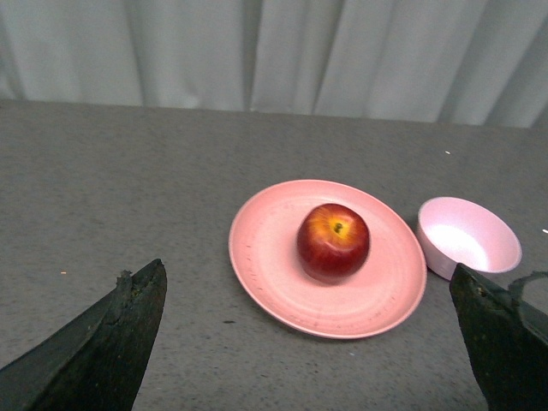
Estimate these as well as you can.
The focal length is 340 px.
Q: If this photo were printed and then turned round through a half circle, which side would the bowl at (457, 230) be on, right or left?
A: left
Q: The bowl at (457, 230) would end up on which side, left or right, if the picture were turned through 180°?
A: left
